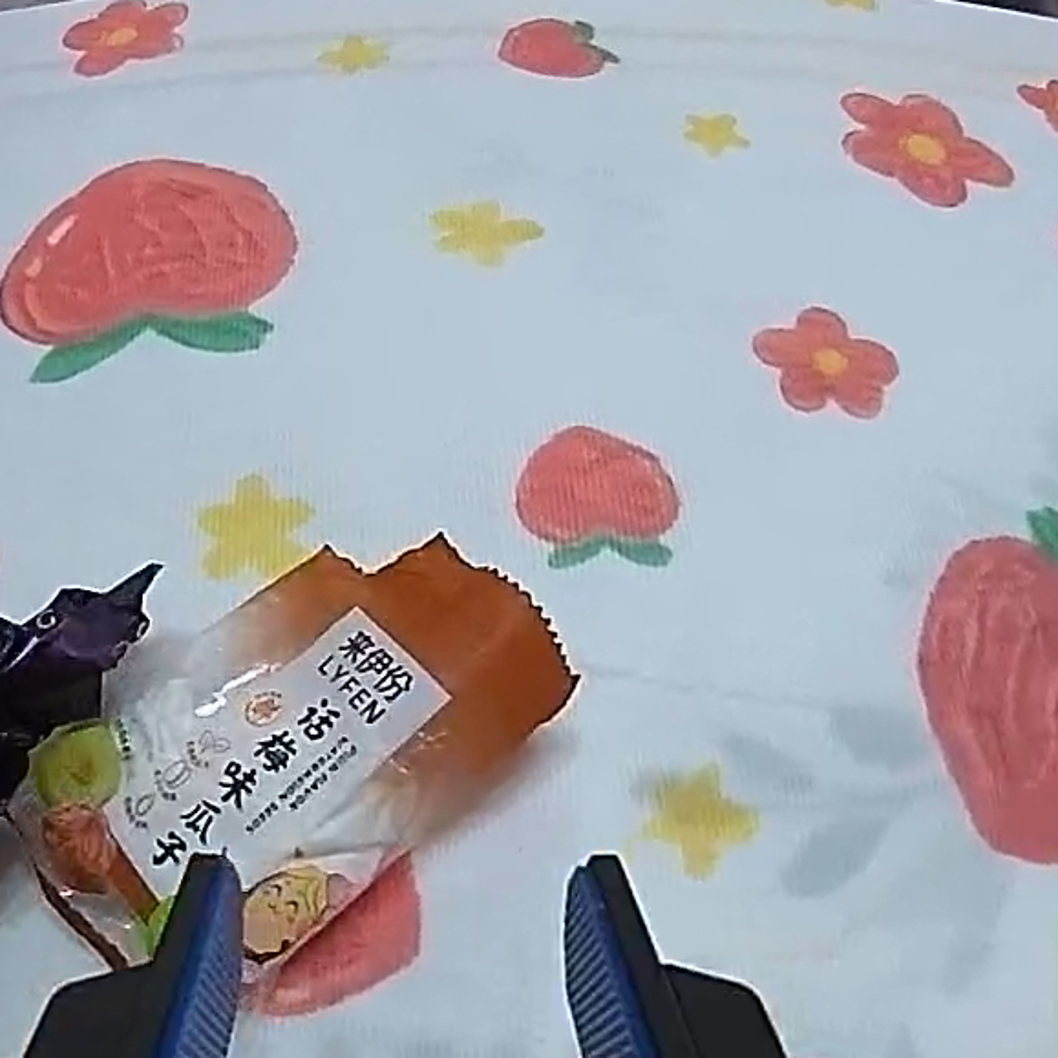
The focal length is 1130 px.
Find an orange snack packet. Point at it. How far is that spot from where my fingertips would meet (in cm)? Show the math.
Where the fingertips would meet: at (409, 917), depth ≈ 12.9 cm
Orange snack packet: at (357, 706), depth ≈ 18.4 cm
Forward = object depth - fingertip depth = 18.4 - 12.9 = 5.5 cm
Right of the fingertips ≈ -0.8 cm
Down from the fingertips ≈ -2.0 cm
Total distance = √(forward² + right² + down²) = √(5.5² + (-0.8)² + (-2.0)²) = 5.9 cm
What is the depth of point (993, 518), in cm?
22.6
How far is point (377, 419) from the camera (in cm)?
24.5
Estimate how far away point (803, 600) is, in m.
0.219
